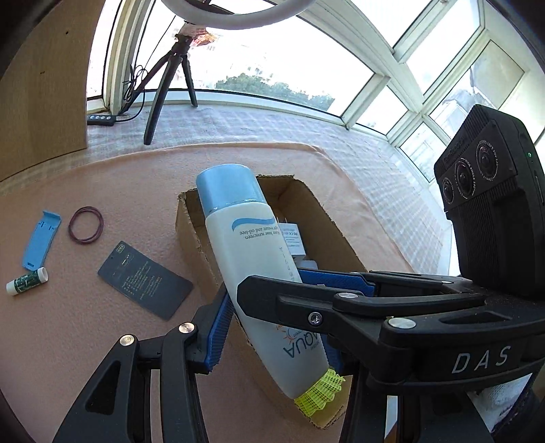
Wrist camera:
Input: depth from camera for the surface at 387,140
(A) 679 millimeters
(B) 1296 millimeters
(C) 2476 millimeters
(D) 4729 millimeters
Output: (B)
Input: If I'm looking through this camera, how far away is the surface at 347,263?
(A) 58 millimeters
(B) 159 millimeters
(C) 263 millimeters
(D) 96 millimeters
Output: (C)
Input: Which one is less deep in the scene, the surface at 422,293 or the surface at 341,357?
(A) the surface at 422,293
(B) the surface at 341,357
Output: (B)
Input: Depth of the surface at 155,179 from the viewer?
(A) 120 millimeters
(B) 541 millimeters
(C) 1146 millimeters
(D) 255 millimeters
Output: (D)
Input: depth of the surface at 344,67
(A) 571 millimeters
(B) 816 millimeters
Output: (A)
